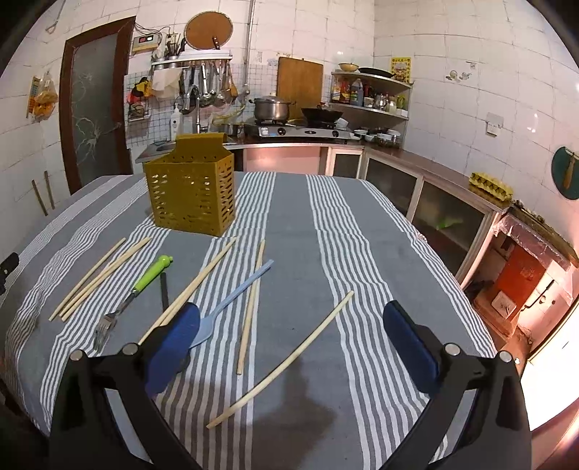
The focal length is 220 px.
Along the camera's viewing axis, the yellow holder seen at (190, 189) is 33cm out.
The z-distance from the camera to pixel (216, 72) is 125cm.
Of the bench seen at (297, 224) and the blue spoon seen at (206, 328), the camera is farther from the bench.
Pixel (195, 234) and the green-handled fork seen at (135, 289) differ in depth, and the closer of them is the green-handled fork seen at (135, 289).
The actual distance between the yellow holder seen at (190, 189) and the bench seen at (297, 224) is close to 20cm.
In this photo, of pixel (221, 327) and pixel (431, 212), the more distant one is pixel (431, 212).
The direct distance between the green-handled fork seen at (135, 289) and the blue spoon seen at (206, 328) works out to 12cm.
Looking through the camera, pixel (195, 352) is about 19cm away.
